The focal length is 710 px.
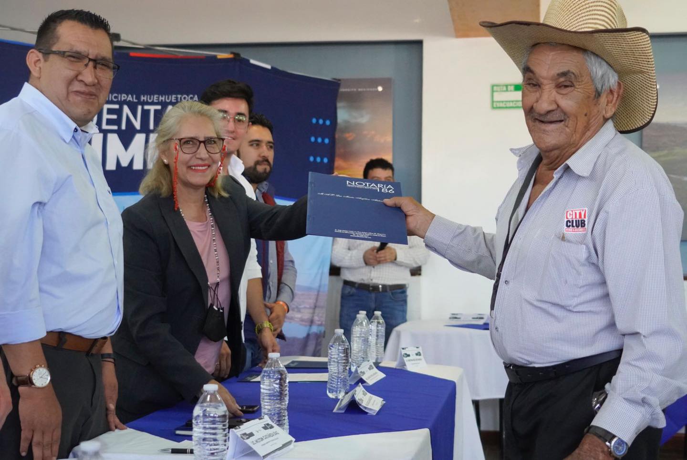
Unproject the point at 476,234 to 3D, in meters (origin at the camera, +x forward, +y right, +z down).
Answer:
(2.38, 0.45, 0.02)

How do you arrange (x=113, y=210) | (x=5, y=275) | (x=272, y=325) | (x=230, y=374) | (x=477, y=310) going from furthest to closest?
1. (x=477, y=310)
2. (x=272, y=325)
3. (x=230, y=374)
4. (x=113, y=210)
5. (x=5, y=275)

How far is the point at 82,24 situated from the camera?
6.35ft

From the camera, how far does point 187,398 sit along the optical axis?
209 cm

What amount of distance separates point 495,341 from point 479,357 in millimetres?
2782

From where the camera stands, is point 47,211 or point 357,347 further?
point 357,347

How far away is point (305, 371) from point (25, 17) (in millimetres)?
4988

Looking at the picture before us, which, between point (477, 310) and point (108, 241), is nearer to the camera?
point (108, 241)

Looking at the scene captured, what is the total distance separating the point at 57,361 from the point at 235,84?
2312mm

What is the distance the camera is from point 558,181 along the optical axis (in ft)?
6.34

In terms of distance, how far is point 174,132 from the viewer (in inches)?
98.3

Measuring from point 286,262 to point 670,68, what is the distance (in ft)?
13.4

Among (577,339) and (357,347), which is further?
(357,347)

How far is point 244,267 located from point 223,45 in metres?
4.67

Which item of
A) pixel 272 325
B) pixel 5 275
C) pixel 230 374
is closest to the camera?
pixel 5 275

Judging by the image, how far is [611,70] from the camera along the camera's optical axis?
79.0 inches

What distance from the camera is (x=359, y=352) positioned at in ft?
10.4

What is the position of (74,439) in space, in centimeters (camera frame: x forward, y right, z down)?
(179, -68, 53)

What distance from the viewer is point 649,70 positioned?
6.66ft

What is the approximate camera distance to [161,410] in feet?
7.17

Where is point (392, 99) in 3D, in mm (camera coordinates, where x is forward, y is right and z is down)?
(6543, 450, -1206)

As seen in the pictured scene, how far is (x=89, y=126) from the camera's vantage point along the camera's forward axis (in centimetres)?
200

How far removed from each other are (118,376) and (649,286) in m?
1.58
